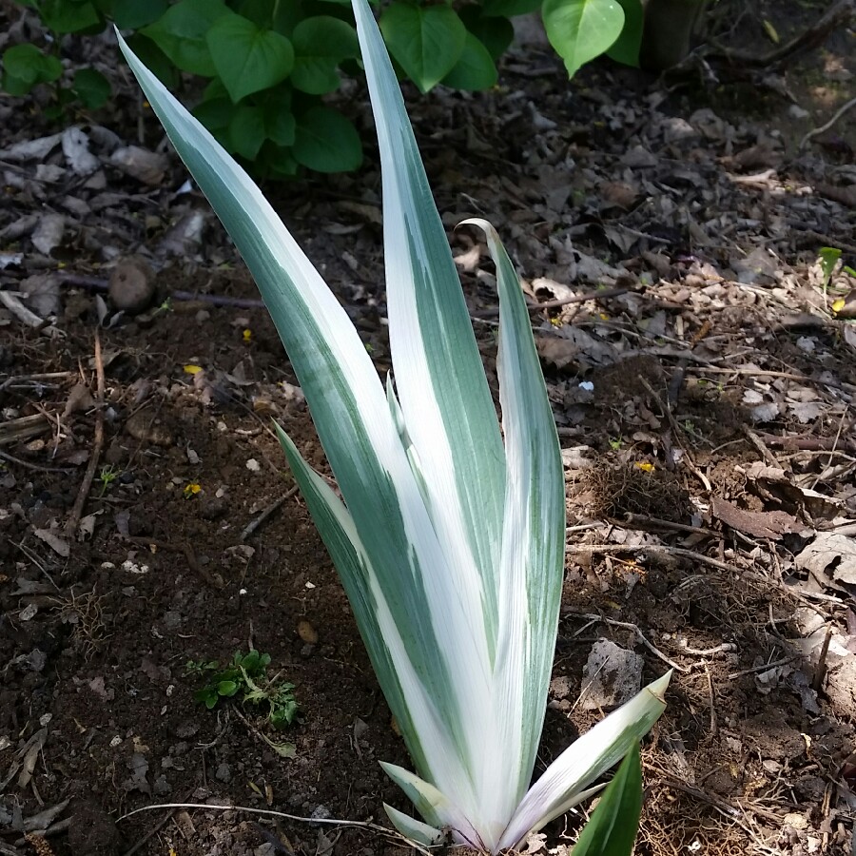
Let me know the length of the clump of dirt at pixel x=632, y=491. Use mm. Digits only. 71
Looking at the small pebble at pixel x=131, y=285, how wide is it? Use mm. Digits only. 40
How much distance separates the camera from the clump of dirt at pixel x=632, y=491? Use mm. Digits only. 806
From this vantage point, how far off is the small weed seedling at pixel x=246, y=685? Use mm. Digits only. 688
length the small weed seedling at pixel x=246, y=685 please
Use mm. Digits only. 64
